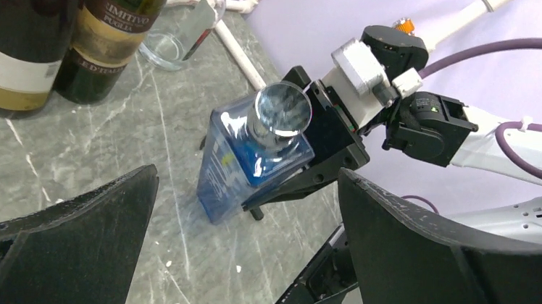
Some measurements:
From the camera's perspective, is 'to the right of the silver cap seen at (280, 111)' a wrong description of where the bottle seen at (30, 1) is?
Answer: Yes.
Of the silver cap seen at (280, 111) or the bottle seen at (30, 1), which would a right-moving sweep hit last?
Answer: The silver cap.
